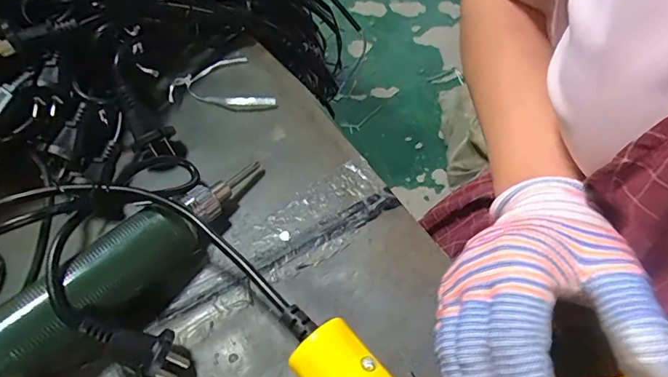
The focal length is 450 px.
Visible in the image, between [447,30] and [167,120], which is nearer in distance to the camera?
[167,120]

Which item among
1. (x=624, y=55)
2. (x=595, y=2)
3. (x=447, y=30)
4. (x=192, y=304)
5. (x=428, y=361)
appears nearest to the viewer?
(x=624, y=55)

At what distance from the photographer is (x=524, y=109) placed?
29.4cm

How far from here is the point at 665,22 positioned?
0.175m

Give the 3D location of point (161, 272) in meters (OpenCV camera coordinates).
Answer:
(-0.106, 0.052, 0.271)

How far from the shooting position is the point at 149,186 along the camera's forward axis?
1.107 feet

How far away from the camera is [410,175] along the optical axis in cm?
129.5

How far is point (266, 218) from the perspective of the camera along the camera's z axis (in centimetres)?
30.8

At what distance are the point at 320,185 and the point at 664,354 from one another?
0.710 ft

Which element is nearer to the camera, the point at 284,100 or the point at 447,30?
the point at 284,100

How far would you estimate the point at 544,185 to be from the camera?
0.249 m

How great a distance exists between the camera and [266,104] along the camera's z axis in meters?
0.372

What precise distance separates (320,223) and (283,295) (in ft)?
0.186

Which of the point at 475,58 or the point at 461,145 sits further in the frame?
the point at 461,145

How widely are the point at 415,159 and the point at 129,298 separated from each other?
113.4cm

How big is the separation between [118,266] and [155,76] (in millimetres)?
194

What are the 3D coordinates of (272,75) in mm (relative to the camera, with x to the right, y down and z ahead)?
(-53, -96, 393)

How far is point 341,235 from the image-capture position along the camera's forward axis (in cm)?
29.7

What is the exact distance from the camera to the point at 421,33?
1629 mm

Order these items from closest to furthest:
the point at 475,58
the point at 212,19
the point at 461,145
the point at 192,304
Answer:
the point at 192,304 < the point at 475,58 < the point at 212,19 < the point at 461,145

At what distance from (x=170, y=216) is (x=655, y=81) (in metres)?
0.250

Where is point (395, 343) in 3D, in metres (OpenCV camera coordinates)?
(0.035, 0.088, 0.250)
